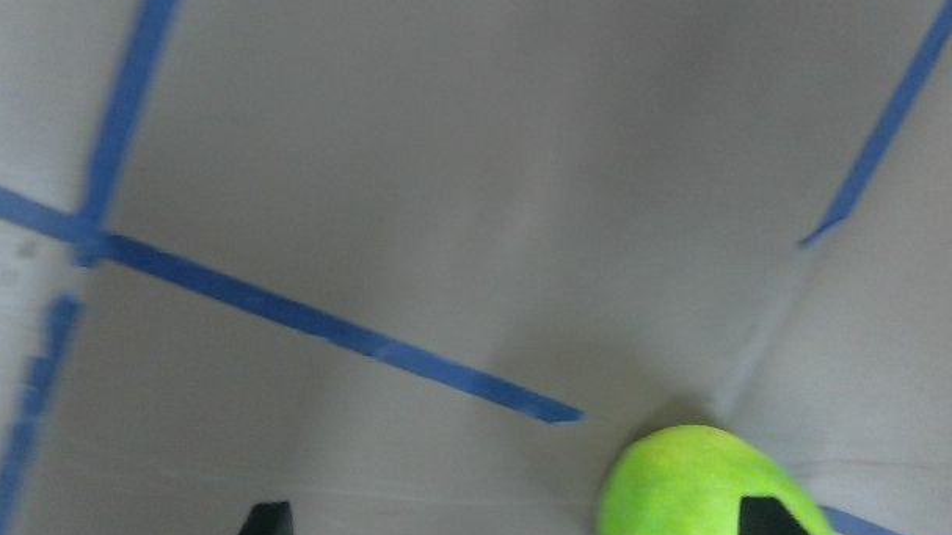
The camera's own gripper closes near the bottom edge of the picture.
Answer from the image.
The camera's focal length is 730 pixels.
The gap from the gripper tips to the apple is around 11.7 cm.
